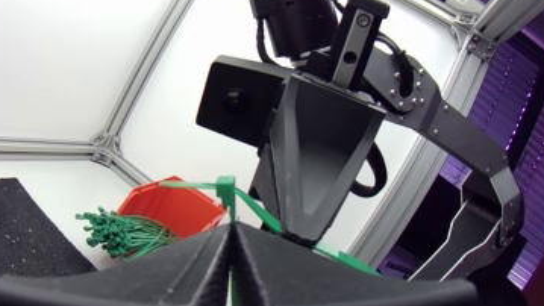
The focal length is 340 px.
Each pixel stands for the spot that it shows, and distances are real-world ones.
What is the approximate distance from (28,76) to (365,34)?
694 mm

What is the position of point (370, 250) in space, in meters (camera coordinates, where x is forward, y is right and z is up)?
(0.723, 0.222, -0.216)

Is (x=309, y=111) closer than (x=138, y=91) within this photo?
Yes

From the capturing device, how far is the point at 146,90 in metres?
0.889

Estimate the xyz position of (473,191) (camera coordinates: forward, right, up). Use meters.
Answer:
(0.342, 0.231, -0.045)

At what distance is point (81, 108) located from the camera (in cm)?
76.8

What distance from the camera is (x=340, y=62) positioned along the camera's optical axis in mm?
162

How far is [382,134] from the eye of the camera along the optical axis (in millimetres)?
756

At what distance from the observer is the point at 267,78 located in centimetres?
19.6

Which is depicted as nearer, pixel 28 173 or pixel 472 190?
pixel 472 190

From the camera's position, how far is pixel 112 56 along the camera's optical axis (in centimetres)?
77.2

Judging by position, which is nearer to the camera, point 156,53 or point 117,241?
point 117,241

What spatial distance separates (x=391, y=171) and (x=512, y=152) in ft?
6.702

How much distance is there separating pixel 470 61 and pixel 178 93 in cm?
73.2

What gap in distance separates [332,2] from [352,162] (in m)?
0.153

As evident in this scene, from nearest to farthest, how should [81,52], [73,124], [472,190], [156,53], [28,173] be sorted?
[472,190] < [28,173] < [81,52] < [73,124] < [156,53]

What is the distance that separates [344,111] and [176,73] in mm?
793

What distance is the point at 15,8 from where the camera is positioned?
1.493ft

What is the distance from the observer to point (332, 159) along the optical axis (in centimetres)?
14.5

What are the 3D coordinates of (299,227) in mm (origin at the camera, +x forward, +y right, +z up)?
(107, 9, -24)

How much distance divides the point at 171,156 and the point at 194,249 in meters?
0.832

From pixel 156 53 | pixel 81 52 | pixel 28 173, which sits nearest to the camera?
pixel 28 173

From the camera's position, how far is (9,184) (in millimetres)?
491
